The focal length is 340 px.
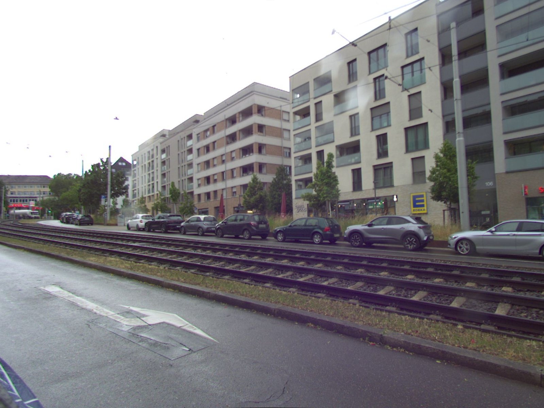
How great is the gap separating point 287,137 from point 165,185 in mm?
37167

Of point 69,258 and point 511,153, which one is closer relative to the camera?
point 69,258

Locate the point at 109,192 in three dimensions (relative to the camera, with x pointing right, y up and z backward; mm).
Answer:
(-22740, 1571, -47388)

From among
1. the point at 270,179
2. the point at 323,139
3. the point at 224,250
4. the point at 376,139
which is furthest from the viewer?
the point at 270,179

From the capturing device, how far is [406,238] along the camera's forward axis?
1501 cm

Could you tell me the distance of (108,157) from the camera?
4760 cm

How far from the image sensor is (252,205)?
1488 inches

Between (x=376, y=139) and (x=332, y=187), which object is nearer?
(x=332, y=187)

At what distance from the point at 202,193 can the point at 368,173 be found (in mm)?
37293

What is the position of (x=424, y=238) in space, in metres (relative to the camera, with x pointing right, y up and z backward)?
(6.60, -1.44, -14.68)

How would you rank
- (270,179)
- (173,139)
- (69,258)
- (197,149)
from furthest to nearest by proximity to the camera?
(173,139)
(197,149)
(270,179)
(69,258)

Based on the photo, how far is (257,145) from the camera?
50773 mm

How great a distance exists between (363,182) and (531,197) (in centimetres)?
1417

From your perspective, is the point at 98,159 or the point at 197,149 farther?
the point at 197,149

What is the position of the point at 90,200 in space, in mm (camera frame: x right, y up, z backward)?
(-28827, 594, -54057)

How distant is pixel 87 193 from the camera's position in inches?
1884

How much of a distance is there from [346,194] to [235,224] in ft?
60.3

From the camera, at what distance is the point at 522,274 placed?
810cm

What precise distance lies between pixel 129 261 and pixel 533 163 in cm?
2657

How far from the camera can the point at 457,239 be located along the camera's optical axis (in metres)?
13.6

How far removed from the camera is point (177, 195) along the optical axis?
34.0 meters

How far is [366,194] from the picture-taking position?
1363 inches

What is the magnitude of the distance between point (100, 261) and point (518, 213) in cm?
2682
